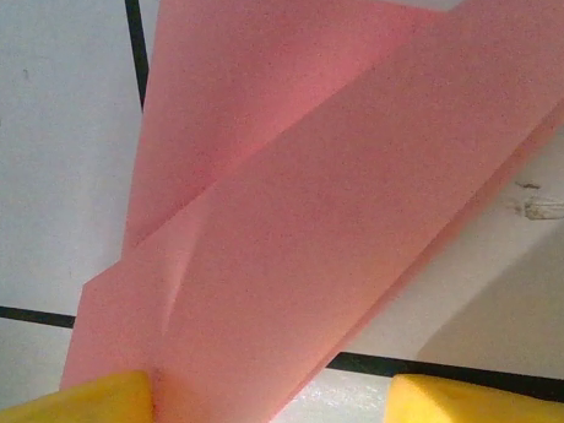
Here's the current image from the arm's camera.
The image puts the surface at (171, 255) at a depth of 9.7cm.
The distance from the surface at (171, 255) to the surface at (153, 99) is 3.3cm.
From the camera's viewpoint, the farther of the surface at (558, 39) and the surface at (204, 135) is the surface at (204, 135).
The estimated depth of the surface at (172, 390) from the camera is 9.6cm.
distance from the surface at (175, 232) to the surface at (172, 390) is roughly 3.2cm
